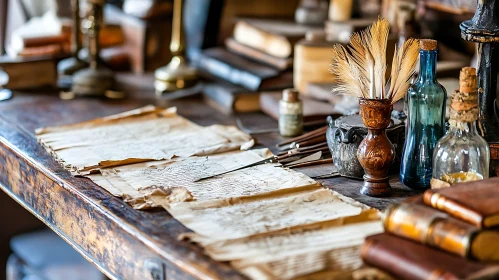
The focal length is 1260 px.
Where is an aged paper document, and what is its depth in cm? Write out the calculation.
Position in the image: (199, 169)
Edges: (89, 177), (315, 181)
Apparent span = sqrt((315 - 89)^2 + (181 - 177)^2) = 226 px
Physical span: about 30.0 cm
Depth = focal length * physical span / apparent span = 1260 * 30.0 / 226 = 167.3 cm
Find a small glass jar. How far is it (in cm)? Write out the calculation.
Position in the image: (462, 137)
Edges: (458, 182), (469, 67)
Apparent span = sqrt((469 - 458)^2 + (182 - 67)^2) = 116 px
Physical span: about 14.0 cm
Depth = focal length * physical span / apparent span = 1260 * 14.0 / 116 = 152.1 cm
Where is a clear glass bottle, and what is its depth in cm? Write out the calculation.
Position in the image: (423, 120)
Edges: (415, 187), (432, 40)
Apparent span = sqrt((432 - 415)^2 + (187 - 40)^2) = 148 px
Physical span: about 18.9 cm
Depth = focal length * physical span / apparent span = 1260 * 18.9 / 148 = 160.9 cm
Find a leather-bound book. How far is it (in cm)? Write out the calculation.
Position in the image: (242, 71)
Edges: (199, 59), (292, 85)
Apparent span = sqrt((292 - 199)^2 + (85 - 59)^2) = 97 px
Physical span: about 16.6 cm
Depth = focal length * physical span / apparent span = 1260 * 16.6 / 97 = 215.6 cm
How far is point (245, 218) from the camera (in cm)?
152.4
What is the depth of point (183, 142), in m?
1.86
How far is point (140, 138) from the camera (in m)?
1.89
